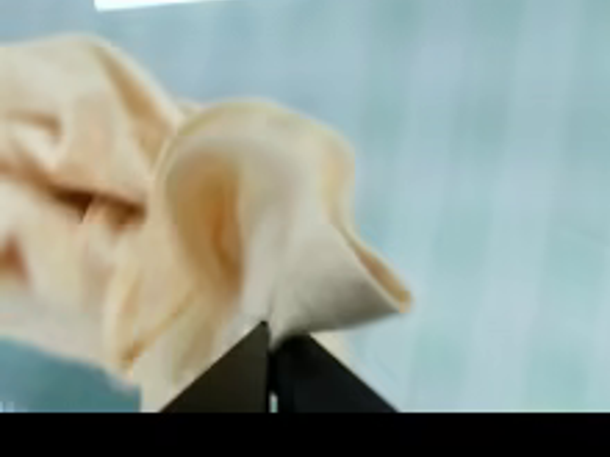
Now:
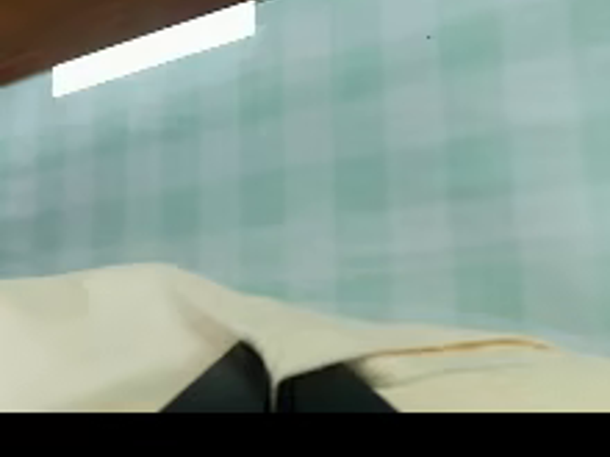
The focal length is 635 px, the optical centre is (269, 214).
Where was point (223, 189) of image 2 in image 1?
[346, 120]
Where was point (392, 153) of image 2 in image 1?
[514, 120]
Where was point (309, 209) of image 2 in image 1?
[425, 152]
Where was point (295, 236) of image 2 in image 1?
[407, 173]
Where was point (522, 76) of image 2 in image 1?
out of view
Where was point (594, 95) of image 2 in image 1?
out of view
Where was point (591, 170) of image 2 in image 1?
out of view
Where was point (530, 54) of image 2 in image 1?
out of view
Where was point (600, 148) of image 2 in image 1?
out of view
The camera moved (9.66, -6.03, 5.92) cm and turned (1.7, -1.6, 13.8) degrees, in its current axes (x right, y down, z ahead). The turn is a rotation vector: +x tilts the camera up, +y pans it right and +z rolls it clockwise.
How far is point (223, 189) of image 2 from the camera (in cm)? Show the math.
Same point in image 1: (346, 120)
Lens distortion: small
Corrected for the turn = (346, 120) rotated by (-1.7, 1.6, -13.8) degrees = (341, 121)
Parallax in x = 341 − 223 = 118 px
Pixels from centre = 341 − 269 = 72 px
Depth = (focal length × move right − pixels from centre × move ahead) ÷ parallax = (635 × 9.66 − 72 × 5.92) ÷ 118 = (6134.1 − 426.24) ÷ 118 = 5707.86 ÷ 118 = 48.4 cm
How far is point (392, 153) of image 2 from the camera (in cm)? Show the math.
Same point in image 1: (514, 120)
Lens distortion: small
Corrected for the turn = (514, 120) rotated by (-1.7, 1.6, -13.8) degrees = (506, 80)
Parallax in x = 506 − 392 = 114 px
Pixels from centre = 506 − 269 = 237 px
Depth = (focal length × move right − pixels from centre × move ahead) ÷ parallax = (635 × 9.66 − 237 × 5.92) ÷ 114 = (6134.1 − 1403.04) ÷ 114 = 4731.06 ÷ 114 = 41.5 cm
